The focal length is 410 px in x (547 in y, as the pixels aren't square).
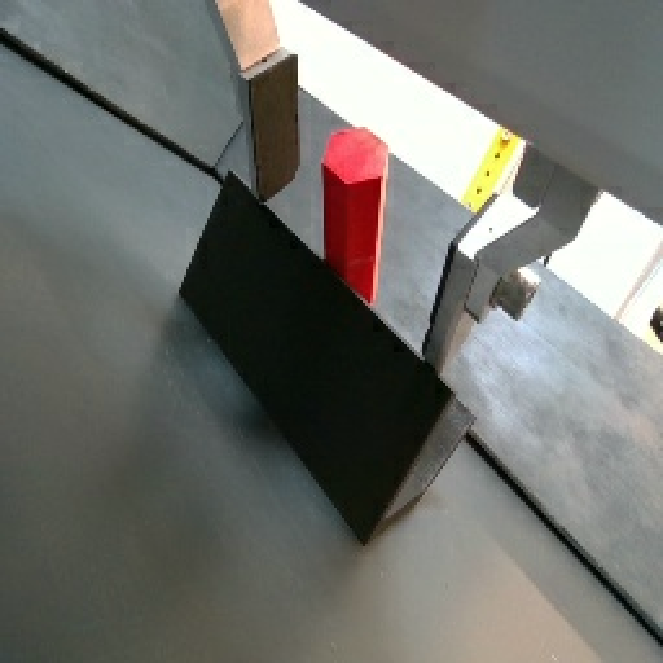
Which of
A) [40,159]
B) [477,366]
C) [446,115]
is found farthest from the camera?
[446,115]

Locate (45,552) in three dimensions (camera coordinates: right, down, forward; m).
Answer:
(-0.049, 0.029, 0.070)

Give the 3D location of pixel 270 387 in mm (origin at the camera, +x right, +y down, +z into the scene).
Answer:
(-21, 15, 158)

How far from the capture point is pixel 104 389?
0.359 feet

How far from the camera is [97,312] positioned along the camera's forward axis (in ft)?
0.438

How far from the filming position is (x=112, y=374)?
4.57 inches

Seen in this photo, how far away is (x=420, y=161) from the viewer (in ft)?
4.294

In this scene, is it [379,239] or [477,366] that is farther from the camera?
[477,366]

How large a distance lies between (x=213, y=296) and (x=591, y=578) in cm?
29.3

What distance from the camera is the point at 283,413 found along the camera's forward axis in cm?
15.4

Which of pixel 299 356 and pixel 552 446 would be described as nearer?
pixel 299 356

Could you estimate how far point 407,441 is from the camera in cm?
13.0

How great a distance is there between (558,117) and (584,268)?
1077mm

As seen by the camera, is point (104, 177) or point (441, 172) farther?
point (441, 172)

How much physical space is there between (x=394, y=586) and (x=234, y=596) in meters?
0.060

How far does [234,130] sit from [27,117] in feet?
1.105

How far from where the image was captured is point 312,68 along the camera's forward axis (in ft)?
4.915

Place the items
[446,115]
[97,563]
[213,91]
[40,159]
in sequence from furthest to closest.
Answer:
1. [446,115]
2. [213,91]
3. [40,159]
4. [97,563]

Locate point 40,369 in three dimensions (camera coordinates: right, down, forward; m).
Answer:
(-0.071, 0.006, 0.100)

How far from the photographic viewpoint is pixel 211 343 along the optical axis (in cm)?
17.1

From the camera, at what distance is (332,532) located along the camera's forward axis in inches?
5.06

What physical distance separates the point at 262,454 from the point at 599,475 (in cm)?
31.0

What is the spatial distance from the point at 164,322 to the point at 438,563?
0.423ft
